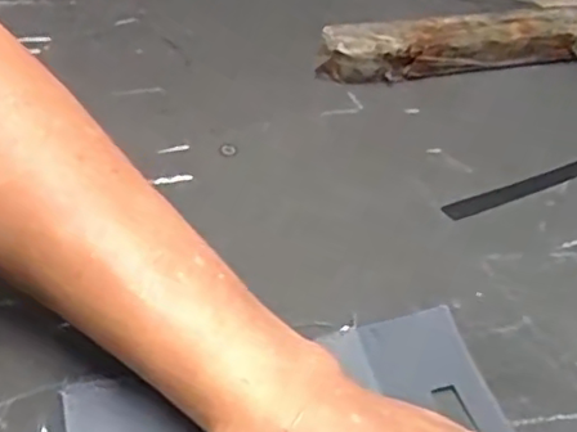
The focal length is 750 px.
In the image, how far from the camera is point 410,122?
0.511 metres

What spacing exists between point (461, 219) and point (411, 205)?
3.0cm

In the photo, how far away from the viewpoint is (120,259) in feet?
0.879

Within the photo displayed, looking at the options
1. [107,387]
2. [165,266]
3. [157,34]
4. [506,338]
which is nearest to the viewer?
[165,266]

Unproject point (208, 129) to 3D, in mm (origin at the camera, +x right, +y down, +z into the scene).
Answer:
(-51, -56, 479)

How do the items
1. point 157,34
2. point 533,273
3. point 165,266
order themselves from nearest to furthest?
point 165,266 < point 533,273 < point 157,34

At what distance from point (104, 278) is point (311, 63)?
32.7 cm

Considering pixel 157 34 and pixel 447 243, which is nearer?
pixel 447 243

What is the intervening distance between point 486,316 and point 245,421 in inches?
6.48

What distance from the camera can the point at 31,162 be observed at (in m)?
0.277

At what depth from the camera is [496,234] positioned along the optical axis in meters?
0.424

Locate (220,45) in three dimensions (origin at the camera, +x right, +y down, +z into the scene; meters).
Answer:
(-0.053, -0.133, 0.585)

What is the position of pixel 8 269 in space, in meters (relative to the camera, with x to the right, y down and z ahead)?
(-0.104, 0.020, 0.282)

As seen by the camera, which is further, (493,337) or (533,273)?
(533,273)

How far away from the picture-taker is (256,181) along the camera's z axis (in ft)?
1.495

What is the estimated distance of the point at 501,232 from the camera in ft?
1.404

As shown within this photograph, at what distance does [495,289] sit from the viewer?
383 mm

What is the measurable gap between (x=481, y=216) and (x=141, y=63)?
263mm

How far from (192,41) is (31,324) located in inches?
12.05

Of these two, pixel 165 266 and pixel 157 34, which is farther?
pixel 157 34

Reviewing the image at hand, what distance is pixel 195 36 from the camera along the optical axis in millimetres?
587

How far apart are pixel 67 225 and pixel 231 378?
81mm

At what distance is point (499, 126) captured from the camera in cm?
50.9
